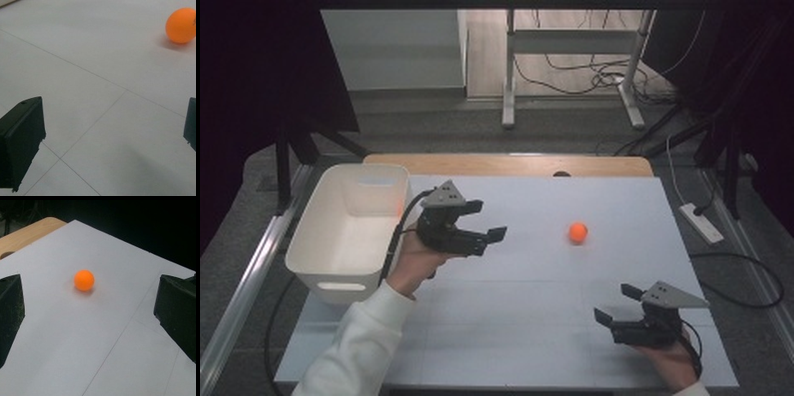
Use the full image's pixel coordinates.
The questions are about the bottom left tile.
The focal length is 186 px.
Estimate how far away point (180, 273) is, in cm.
45.9
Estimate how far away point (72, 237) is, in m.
0.51
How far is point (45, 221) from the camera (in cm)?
60.3
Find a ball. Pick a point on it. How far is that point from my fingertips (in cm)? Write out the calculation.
Where the fingertips would meet: at (85, 294), depth ≈ 10.8 cm
Ball: at (85, 280), depth ≈ 34.9 cm
Ahead = object depth - fingertip depth = 34.9 - 10.8 = 24.1 cm
Right of the fingertips ≈ 0.9 cm
Down from the fingertips ≈ -3.8 cm
Straight-line distance = sqrt(ahead^2 + right^2 + down^2) = sqrt(24.1^2 + 0.9^2 + (-3.8)^2) = 24.4 cm
